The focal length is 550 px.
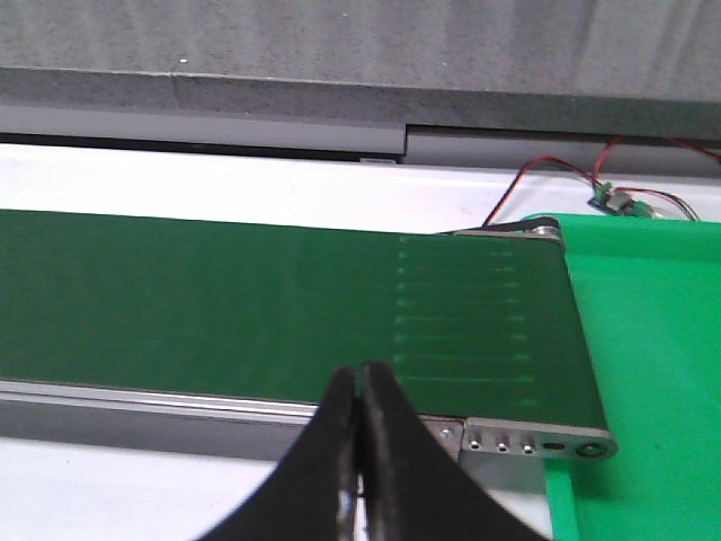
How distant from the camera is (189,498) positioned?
0.34 meters

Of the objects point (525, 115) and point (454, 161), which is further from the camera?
point (454, 161)

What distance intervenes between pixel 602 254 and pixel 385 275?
0.22m

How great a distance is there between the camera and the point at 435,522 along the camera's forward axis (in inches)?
2.46

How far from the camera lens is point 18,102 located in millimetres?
566

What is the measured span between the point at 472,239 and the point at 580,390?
0.434ft

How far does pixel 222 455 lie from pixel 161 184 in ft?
1.01

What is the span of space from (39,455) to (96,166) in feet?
1.08

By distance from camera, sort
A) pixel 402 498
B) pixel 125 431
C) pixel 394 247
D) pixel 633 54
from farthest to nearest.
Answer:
pixel 633 54
pixel 394 247
pixel 125 431
pixel 402 498

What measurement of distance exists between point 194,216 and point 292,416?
0.28 meters

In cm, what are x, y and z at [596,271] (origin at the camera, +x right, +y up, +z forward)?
(20.2, -1.1, 47.0)

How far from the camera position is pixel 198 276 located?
1.245ft

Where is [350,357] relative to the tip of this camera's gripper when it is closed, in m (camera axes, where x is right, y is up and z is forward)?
(-0.006, -0.028, 0.215)

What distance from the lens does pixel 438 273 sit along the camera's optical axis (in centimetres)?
38.1

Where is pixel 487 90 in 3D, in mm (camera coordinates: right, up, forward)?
(119, 152, 509)

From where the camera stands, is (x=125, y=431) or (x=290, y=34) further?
(x=290, y=34)

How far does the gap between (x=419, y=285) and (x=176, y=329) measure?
0.16 m

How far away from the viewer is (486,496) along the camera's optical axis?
0.07 meters

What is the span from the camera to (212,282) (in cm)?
37.5

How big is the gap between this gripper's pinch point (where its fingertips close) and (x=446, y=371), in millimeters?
216

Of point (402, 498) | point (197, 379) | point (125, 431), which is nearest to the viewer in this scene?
point (402, 498)

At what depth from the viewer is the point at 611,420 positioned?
0.37m

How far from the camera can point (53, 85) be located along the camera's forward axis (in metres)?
0.55

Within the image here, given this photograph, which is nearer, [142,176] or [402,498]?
[402,498]

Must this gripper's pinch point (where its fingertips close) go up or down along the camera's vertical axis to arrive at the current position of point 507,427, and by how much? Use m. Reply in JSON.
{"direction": "down", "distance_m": 0.059}

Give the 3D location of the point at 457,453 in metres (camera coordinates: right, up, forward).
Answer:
(0.058, -0.112, 0.318)

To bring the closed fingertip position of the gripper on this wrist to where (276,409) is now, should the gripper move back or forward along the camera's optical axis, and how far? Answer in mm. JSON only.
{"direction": "forward", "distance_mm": 196}
